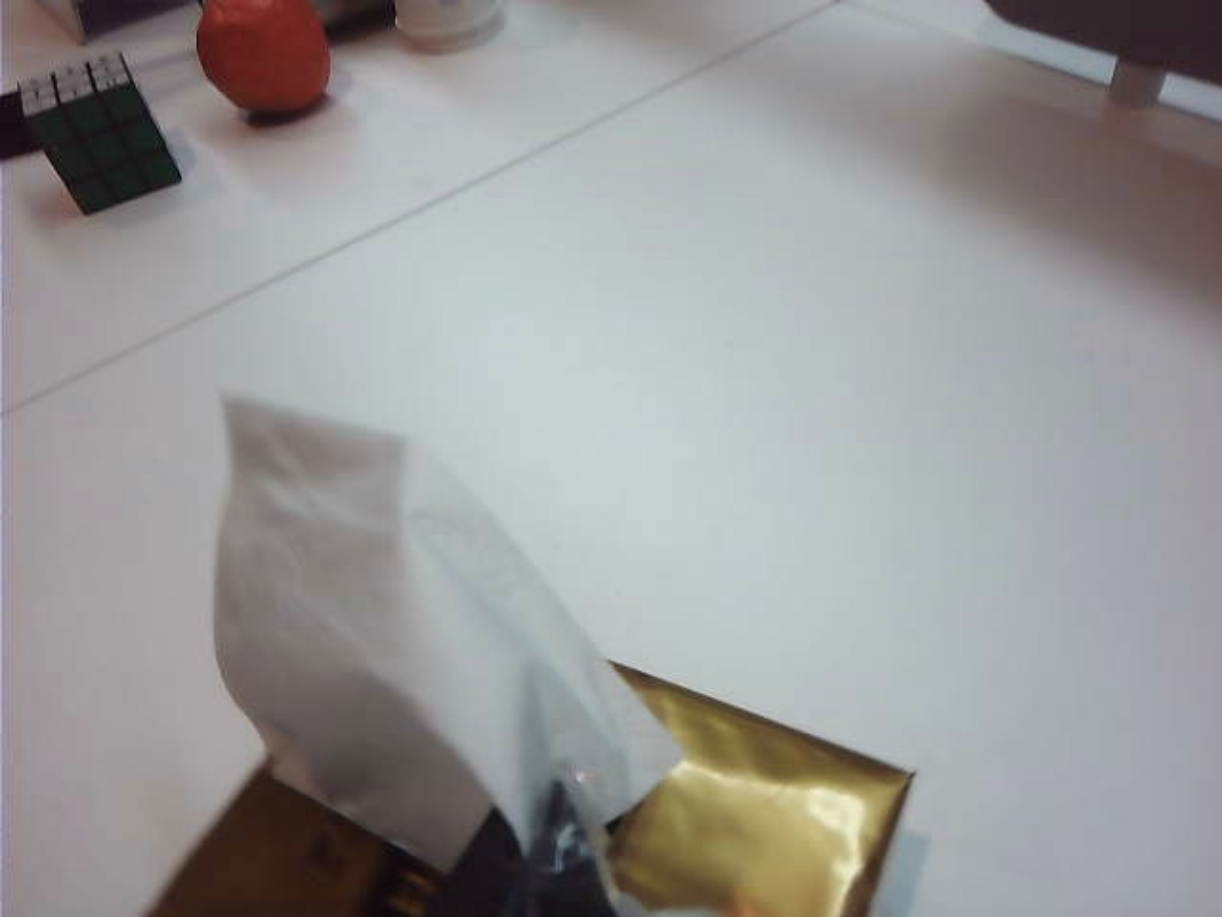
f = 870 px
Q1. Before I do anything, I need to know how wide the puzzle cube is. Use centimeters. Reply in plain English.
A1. It measures about 5.9 cm.

